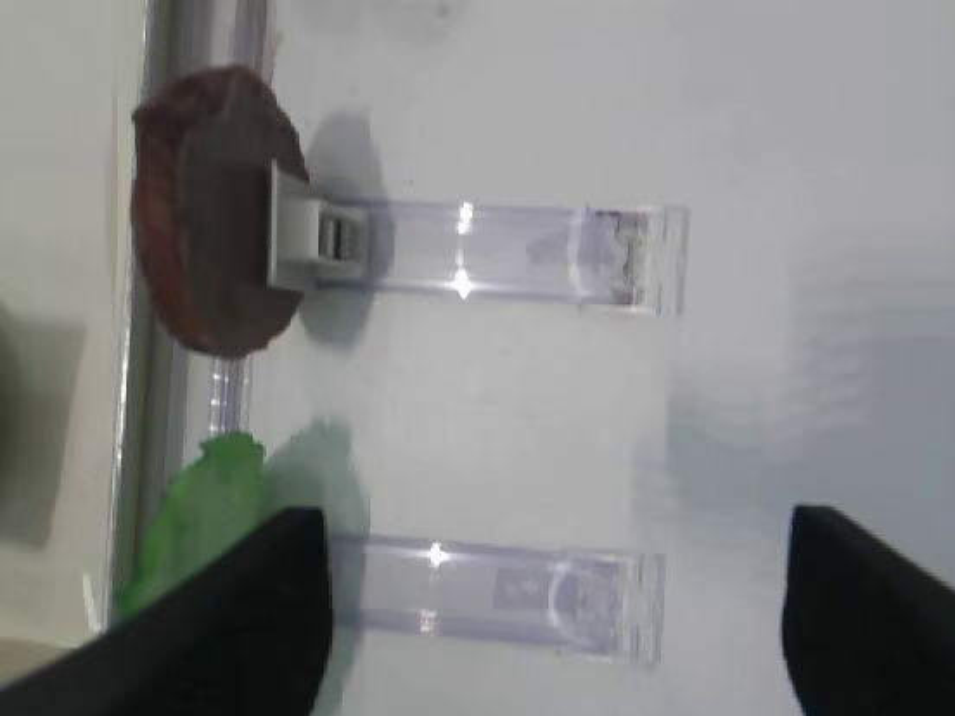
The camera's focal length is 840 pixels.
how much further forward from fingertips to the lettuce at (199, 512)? 4.8 inches
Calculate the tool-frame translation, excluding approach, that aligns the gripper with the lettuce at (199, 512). 4.2 inches to the left and 2.4 inches down
